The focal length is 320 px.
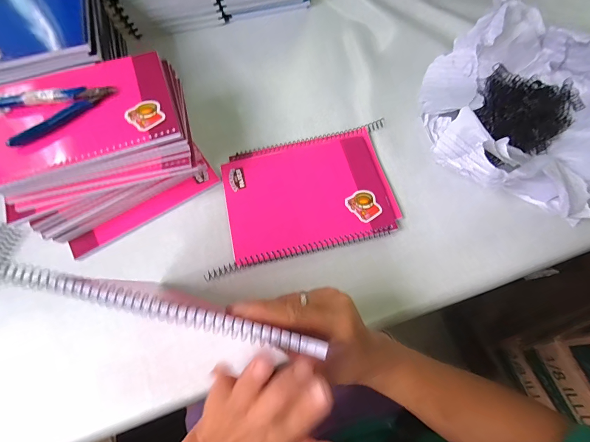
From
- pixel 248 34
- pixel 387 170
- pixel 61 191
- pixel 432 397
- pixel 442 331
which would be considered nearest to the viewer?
pixel 432 397

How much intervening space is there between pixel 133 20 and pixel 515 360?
3.624ft

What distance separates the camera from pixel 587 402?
63.7cm

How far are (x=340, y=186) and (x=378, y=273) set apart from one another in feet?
0.39

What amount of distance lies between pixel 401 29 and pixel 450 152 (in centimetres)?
30.1

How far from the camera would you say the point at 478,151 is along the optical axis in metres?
0.35

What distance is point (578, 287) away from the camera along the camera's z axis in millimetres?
987

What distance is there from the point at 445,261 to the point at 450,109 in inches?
8.60

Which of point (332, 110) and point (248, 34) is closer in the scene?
point (332, 110)

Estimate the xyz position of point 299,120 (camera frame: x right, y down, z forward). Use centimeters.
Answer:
(0.6, -14.9, 47.5)

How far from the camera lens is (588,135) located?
425 millimetres

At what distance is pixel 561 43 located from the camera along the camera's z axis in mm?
441

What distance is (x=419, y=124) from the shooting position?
454mm

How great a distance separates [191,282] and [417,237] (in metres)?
0.28

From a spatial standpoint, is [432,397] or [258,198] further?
[258,198]

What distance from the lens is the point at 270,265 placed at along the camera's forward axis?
0.38m

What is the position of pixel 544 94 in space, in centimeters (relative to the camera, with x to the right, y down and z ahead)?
(35.4, -17.9, 45.3)

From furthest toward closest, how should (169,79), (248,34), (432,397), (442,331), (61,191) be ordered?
(442,331), (248,34), (169,79), (61,191), (432,397)

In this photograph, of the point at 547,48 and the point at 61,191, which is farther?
the point at 547,48

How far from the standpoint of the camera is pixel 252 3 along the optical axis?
573 mm

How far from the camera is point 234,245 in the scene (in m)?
0.38

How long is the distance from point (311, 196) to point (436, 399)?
0.817 feet

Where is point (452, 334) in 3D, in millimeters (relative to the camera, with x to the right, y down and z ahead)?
(488, 351, 986)
